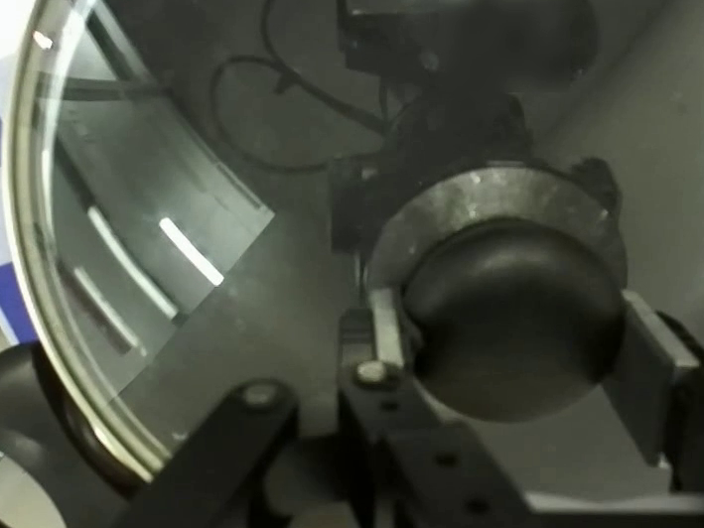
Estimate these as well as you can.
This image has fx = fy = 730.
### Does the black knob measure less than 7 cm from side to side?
Yes.

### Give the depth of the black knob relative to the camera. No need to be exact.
15 cm.

